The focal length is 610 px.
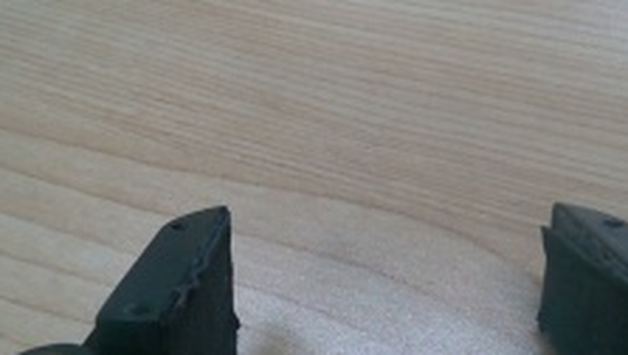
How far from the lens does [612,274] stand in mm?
72

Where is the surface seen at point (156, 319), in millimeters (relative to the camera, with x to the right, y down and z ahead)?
(-17, 15, 65)

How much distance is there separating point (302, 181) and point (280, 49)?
0.140ft

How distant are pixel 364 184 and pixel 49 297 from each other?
0.228 feet

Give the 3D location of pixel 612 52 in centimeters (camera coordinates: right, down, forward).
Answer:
(6.8, -2.9, 13.9)

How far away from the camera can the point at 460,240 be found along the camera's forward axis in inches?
4.63

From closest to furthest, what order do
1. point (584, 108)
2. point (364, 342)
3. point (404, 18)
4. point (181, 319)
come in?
point (181, 319) < point (364, 342) < point (584, 108) < point (404, 18)

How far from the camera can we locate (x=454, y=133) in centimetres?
13.3

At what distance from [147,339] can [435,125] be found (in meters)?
0.088

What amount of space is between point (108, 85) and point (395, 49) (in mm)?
74

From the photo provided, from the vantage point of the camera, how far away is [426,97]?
0.461ft

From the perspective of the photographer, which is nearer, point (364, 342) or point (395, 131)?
point (364, 342)

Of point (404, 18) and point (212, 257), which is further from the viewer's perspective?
point (404, 18)

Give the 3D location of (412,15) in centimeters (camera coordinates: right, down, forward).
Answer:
(2.5, -4.1, 15.7)

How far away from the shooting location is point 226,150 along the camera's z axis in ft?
0.465

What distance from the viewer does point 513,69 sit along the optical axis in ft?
0.462

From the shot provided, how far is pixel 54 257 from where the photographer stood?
0.435ft

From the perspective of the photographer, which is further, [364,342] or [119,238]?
[119,238]

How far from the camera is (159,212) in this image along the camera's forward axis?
13.5 cm

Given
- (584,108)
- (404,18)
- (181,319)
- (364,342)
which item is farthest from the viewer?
(404,18)

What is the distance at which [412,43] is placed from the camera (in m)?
0.151

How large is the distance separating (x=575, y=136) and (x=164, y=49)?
0.347 feet

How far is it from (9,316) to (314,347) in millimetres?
64
